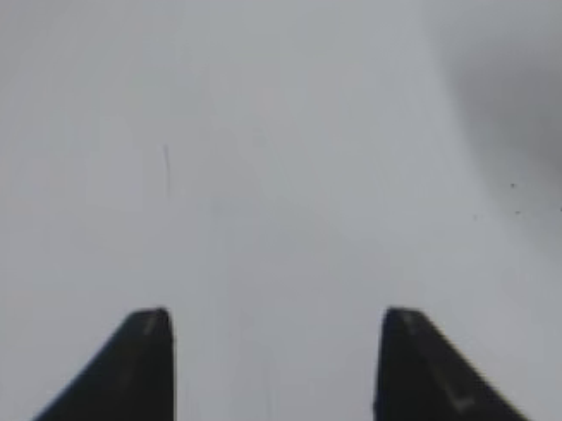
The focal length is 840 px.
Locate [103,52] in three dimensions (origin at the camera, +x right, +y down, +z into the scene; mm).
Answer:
(-114, -102, 534)

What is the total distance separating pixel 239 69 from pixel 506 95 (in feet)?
0.532

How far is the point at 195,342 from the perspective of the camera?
1.320ft

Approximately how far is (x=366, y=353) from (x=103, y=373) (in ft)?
1.021

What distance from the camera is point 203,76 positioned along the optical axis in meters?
0.518

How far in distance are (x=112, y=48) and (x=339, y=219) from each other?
19.7cm

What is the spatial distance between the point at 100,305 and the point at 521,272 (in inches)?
8.19

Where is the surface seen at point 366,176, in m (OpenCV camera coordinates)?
(0.047, -0.019, 0.467)

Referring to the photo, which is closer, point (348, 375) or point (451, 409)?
point (451, 409)

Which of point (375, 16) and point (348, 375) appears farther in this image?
point (375, 16)

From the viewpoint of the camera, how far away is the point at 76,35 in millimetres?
544

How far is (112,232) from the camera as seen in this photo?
44.3cm

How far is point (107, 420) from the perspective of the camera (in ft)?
0.289

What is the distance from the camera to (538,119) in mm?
494

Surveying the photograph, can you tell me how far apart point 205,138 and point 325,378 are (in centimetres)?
16.3

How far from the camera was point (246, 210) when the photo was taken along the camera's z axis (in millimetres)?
452

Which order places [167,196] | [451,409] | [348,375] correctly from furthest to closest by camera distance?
[167,196] → [348,375] → [451,409]

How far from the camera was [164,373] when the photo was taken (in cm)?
11.0

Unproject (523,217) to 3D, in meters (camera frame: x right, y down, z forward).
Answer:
(0.126, 0.003, 0.449)

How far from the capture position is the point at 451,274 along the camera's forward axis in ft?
1.401

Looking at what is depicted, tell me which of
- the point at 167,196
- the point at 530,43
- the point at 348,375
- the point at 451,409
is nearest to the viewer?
the point at 451,409

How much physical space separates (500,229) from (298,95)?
0.145 m

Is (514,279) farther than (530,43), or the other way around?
(530,43)
